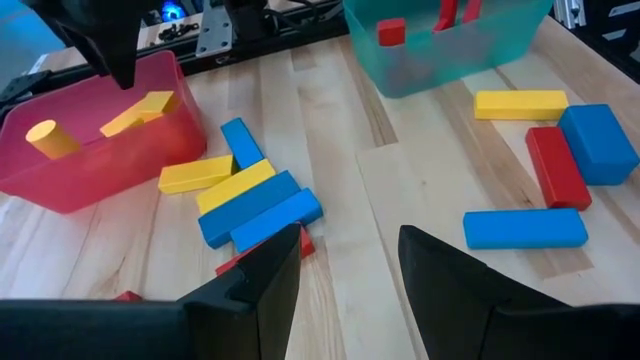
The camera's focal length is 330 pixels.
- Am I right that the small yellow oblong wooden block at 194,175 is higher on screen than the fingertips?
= yes
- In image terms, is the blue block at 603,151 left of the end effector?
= no
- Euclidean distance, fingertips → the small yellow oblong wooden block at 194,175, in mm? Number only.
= 246
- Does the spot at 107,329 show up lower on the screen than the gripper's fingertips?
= yes
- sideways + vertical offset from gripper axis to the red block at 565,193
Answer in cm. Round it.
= 17 to the right, 3 down
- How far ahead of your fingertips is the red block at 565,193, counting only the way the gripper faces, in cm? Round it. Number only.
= 12
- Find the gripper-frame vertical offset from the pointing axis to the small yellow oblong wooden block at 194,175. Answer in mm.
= 45 down
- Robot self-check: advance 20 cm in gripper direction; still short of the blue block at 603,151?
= no
